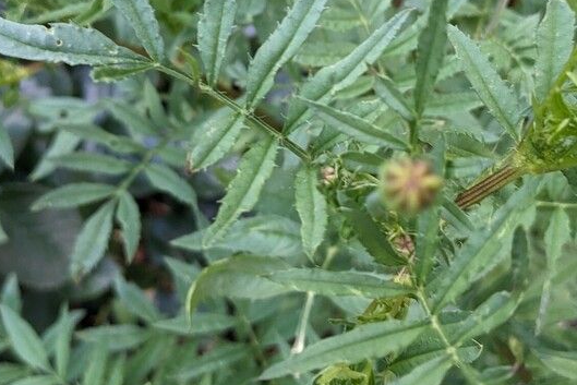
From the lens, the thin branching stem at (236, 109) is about 25.9 centimetres away.
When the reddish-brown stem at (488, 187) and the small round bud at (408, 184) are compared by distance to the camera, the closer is the small round bud.
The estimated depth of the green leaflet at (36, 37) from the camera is 24.1 centimetres.
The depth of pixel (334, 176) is 26.0 centimetres.
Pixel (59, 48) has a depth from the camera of 24.2 centimetres.
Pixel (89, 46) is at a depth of 24.5 centimetres.
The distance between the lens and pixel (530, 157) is 24.4 centimetres.
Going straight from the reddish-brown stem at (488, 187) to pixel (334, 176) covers 3.0 centimetres.
